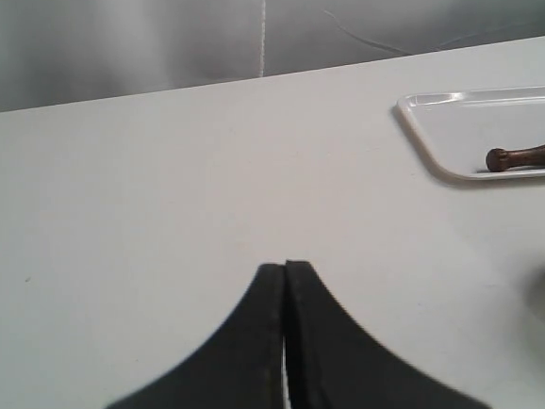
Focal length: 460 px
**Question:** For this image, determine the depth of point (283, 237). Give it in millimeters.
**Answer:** Approximately 389 millimeters.

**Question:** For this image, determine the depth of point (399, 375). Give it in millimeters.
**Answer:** Approximately 66 millimeters.

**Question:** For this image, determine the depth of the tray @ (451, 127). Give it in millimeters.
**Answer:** Approximately 479 millimeters.

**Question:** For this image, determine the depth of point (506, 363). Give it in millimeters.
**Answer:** Approximately 291 millimeters.

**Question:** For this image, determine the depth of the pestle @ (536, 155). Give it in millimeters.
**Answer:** Approximately 407 millimeters.

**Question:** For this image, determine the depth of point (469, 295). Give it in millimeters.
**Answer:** Approximately 325 millimeters.

